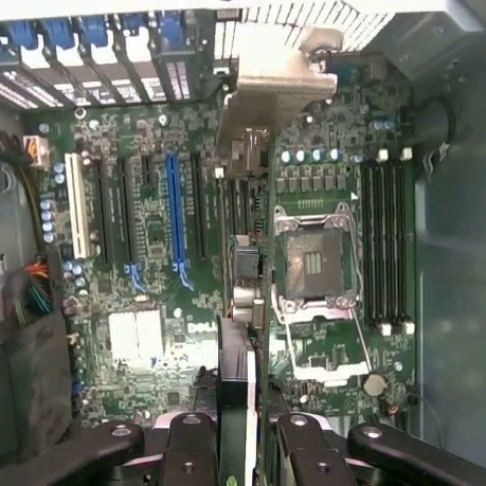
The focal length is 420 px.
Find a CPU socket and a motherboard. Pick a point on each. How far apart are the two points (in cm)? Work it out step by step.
CPU socket: at (315, 259), depth ≈ 36.3 cm
Motherboard: at (143, 329), depth ≈ 35.9 cm
Gap across the image ≈ 16.0 cm
Depth gap = 36.3 - 35.9 = 0.4 cm
Total distance = sqrt(gap across the image^2 + depth gap^2) = sqrt(16.0^2 + 0.4^2) = 16.0 cm
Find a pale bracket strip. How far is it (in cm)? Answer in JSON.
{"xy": [276, 75], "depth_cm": 9.8}
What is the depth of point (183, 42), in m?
0.239
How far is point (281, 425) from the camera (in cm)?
10.5
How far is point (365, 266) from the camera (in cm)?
36.3
